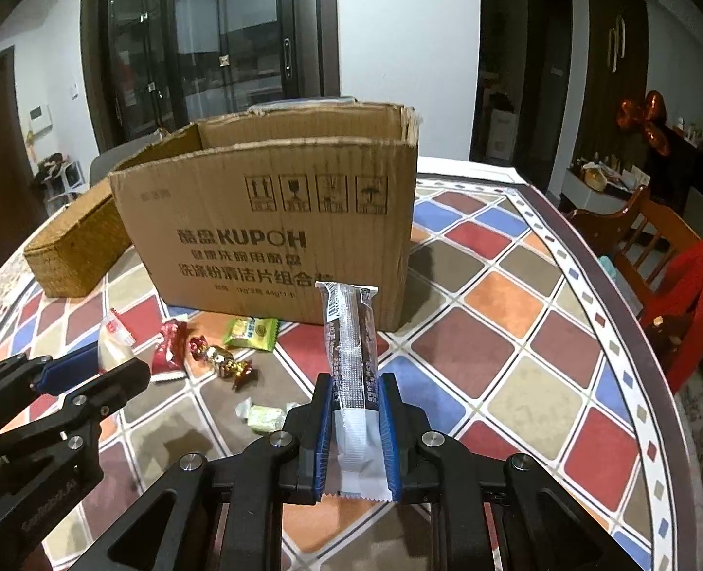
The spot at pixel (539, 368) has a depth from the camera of 204 mm.
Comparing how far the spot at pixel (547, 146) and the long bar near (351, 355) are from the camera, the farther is the spot at pixel (547, 146).
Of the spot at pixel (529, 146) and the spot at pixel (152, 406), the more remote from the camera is the spot at pixel (529, 146).
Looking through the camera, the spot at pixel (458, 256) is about 317 mm away.
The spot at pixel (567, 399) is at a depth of 179 mm.
